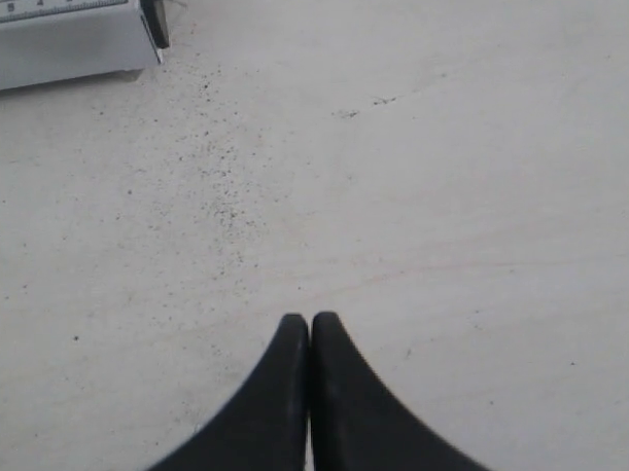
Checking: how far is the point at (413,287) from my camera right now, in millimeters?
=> 183 mm
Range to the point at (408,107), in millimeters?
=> 208 mm
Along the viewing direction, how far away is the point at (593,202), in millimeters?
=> 194 mm
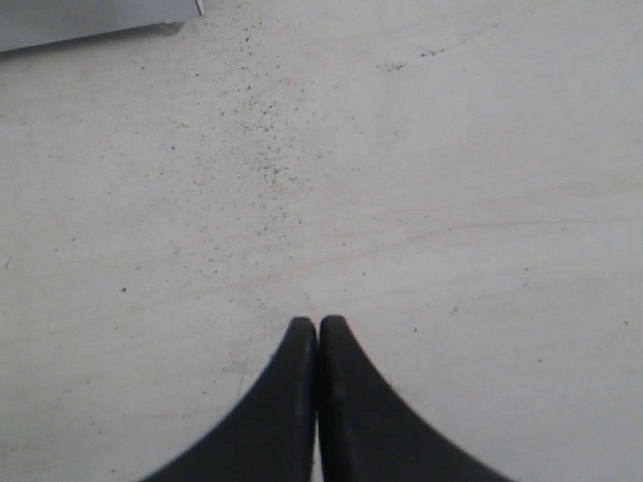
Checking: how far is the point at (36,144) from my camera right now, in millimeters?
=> 193 mm
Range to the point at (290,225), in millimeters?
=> 178 mm
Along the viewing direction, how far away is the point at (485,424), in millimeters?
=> 155 mm
